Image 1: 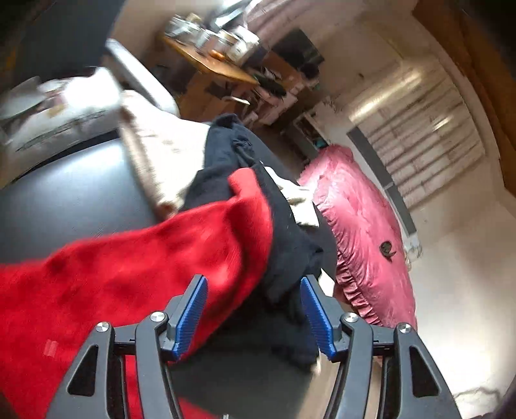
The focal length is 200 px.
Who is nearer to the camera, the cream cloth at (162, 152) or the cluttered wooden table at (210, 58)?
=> the cream cloth
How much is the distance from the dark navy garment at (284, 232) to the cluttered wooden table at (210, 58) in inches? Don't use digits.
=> thirty-eight inches
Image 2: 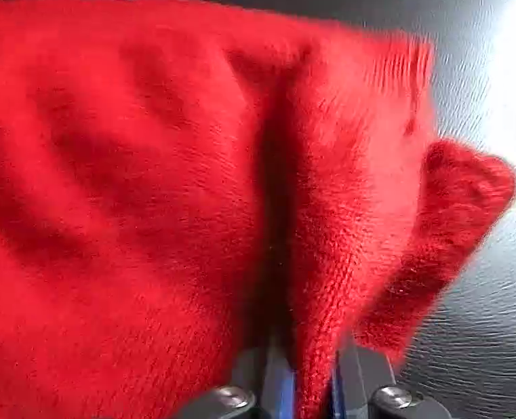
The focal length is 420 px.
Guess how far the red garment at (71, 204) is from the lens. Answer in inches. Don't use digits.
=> five inches
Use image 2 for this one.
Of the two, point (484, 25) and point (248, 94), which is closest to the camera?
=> point (248, 94)
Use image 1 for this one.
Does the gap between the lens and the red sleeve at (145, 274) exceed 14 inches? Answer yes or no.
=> no
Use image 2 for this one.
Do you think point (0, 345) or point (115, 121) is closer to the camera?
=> point (0, 345)
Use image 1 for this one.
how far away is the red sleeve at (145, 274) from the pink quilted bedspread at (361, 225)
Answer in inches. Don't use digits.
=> forty-one inches
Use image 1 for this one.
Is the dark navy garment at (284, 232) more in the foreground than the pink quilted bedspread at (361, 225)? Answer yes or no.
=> yes
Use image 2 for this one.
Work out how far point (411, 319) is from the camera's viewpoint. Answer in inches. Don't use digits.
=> five inches
